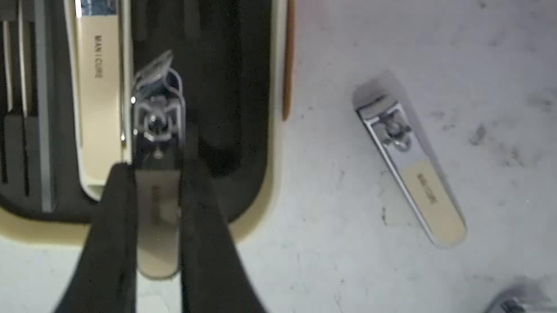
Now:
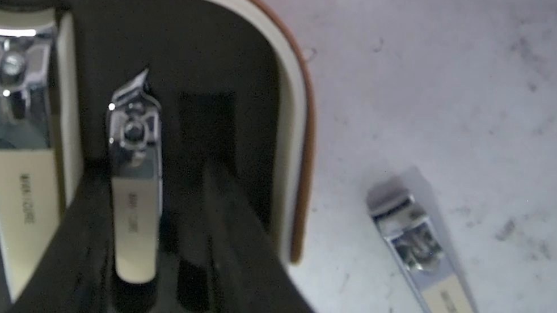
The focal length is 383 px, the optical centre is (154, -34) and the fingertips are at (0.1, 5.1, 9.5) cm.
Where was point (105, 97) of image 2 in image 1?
out of view
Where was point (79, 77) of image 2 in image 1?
out of view
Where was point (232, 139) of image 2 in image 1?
[238, 27]
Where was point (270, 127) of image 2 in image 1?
[265, 17]
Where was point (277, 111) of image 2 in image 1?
[270, 4]
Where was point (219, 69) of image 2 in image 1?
out of view
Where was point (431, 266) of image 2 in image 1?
[403, 142]
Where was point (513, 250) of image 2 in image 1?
[487, 155]
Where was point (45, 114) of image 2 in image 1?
out of view
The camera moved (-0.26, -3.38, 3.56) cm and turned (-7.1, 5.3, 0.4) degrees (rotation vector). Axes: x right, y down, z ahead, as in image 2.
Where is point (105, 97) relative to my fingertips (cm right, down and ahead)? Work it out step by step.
Match in image 1: out of view, so can't triangulate
Estimated depth ≈ 8.1 cm
Right of the camera ≈ -1.0 cm
Down from the camera ≈ 2.6 cm
From the fingertips = (right, down, depth) - fingertips = (-1.0, 2.6, 8.1) - (0.1, 5.1, 9.5) = (-1.1, -2.5, -1.4) cm
Between the fingers? no
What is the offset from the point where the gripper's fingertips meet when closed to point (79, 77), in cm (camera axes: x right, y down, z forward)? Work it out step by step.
Match in image 1: out of view, so can't triangulate
Estimated depth ≈ 8.0 cm
Right of the camera ≈ -1.6 cm
Down from the camera ≈ 2.1 cm
From the fingertips = (right, down, depth) - fingertips = (-1.6, 2.1, 8.0) - (0.1, 5.1, 9.5) = (-1.7, -3.0, -1.5) cm
Between the fingers? no
